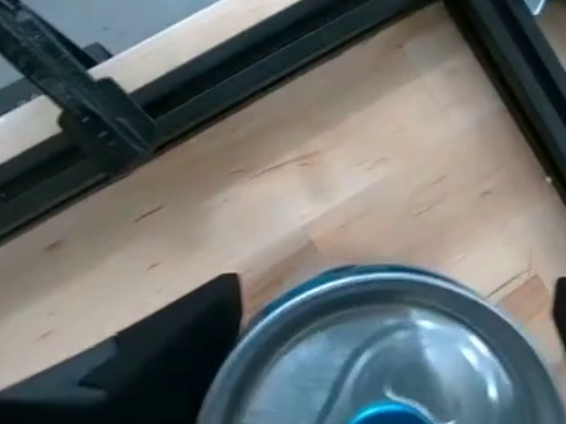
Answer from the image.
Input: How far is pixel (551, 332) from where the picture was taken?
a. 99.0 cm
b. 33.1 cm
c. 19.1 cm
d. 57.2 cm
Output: c
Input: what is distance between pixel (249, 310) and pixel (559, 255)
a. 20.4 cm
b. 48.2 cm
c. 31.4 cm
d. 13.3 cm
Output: d
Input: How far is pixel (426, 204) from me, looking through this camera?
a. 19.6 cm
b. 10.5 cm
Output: a
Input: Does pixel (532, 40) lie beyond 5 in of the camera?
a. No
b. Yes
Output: b
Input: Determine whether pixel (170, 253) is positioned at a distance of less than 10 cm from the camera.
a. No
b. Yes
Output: a
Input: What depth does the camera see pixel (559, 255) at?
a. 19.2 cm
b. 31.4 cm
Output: a
